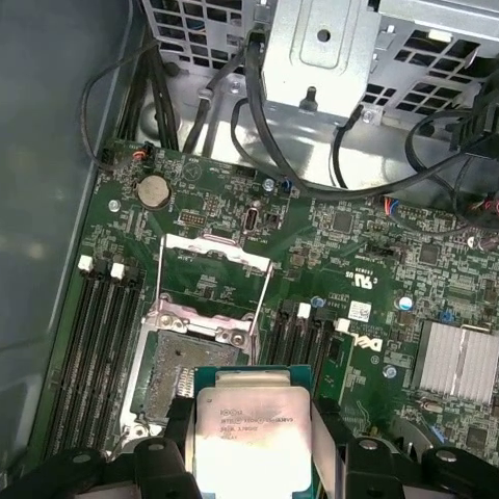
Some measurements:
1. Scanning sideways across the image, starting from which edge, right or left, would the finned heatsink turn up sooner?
right
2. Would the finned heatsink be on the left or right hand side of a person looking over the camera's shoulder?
right
